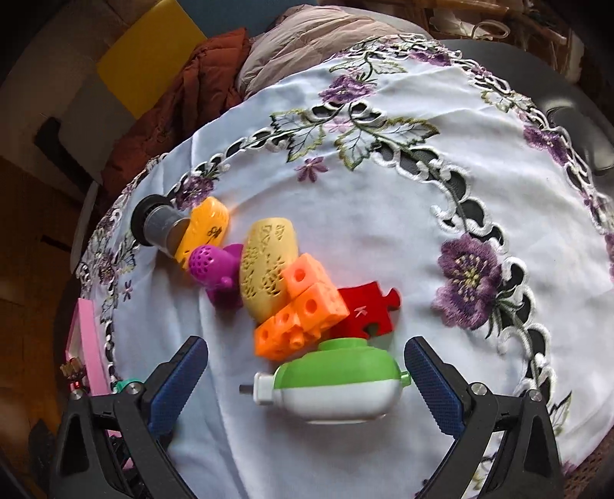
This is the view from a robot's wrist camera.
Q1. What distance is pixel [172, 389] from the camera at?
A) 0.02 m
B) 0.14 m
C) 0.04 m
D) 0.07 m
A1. D

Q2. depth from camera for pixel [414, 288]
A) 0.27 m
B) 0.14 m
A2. B

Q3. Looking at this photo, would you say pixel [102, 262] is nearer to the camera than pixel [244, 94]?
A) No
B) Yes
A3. B

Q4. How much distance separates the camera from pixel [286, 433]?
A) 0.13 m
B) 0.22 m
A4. A

